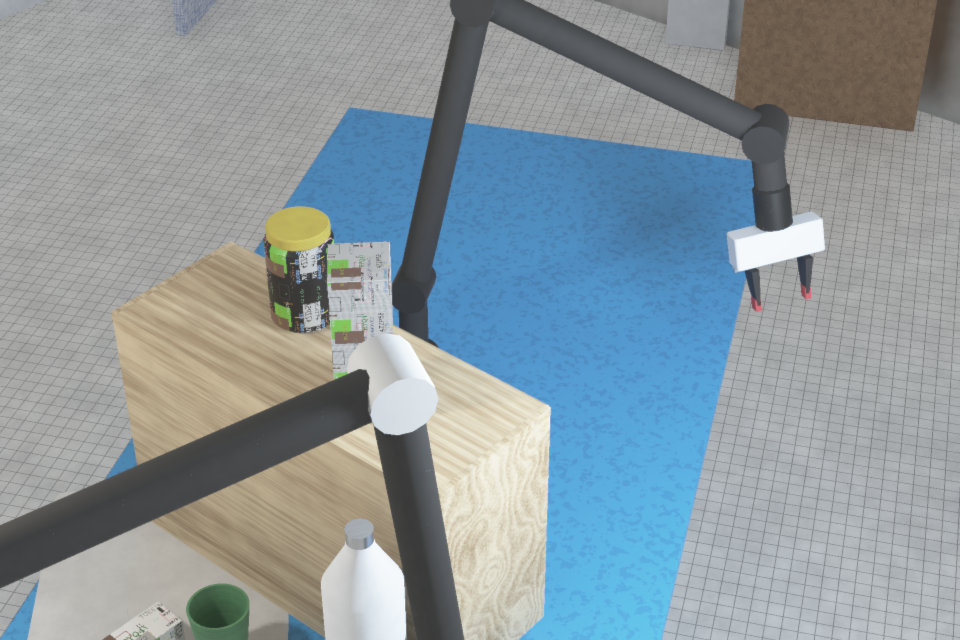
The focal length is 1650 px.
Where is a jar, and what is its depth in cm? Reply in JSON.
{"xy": [298, 268], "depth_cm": 187.1}
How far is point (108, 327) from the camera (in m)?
3.74
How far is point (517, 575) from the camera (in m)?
1.92
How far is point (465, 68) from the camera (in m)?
2.08
